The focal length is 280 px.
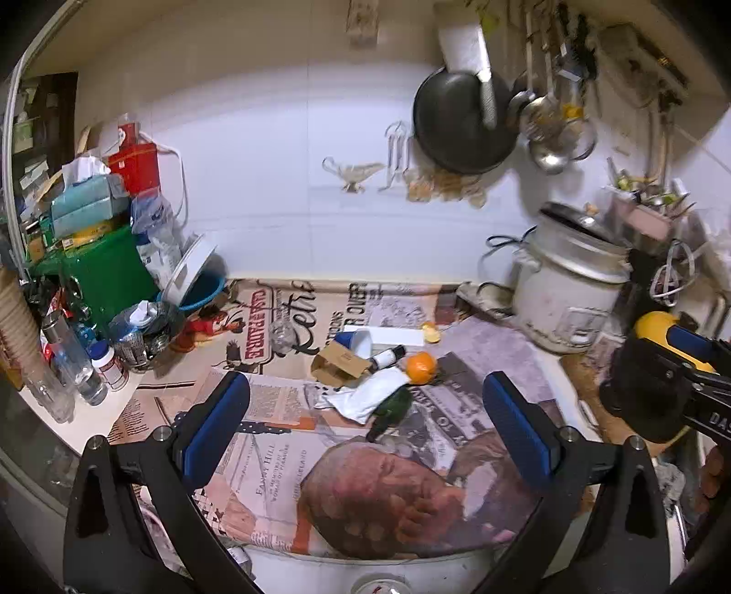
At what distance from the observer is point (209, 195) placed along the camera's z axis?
58.9 centimetres

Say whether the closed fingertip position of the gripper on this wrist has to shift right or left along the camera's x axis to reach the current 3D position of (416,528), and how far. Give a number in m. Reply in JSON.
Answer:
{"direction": "right", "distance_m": 0.061}

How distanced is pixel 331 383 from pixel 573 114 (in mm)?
746

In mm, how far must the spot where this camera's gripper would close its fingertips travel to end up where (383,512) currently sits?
271

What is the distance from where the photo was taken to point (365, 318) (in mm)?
626

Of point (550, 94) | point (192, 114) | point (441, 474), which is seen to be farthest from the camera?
point (192, 114)

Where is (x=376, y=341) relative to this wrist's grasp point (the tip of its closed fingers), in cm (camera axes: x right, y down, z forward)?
(2.0, 5.4, 40.5)

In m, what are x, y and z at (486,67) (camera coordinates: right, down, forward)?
(0.221, -0.420, 0.355)

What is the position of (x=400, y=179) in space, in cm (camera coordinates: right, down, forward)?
(7.4, -25.2, 57.5)

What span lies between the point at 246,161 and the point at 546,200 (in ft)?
2.391

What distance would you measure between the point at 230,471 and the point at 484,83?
2.458 feet

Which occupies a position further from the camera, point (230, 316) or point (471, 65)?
point (230, 316)

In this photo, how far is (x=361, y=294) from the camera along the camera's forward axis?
2.310ft

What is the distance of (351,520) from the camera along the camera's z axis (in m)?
0.259

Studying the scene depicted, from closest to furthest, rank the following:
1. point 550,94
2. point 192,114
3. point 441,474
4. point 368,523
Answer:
1. point 368,523
2. point 441,474
3. point 550,94
4. point 192,114

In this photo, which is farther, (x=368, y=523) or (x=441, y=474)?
(x=441, y=474)

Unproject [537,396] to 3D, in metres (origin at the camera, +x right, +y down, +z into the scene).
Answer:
(0.311, 0.184, 0.418)

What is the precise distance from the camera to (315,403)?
421 millimetres

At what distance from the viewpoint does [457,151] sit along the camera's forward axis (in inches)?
19.02

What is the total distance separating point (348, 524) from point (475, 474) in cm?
18.2

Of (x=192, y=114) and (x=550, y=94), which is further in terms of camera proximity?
(x=192, y=114)

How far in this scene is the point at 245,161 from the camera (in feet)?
1.806

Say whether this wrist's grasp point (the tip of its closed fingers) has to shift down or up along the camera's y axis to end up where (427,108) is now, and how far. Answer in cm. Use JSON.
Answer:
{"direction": "up", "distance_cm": 38.1}

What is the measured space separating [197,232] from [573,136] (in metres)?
0.949

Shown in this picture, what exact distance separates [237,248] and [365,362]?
45.9cm

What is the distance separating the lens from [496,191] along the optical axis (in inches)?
22.66

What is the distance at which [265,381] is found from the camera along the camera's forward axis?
452mm
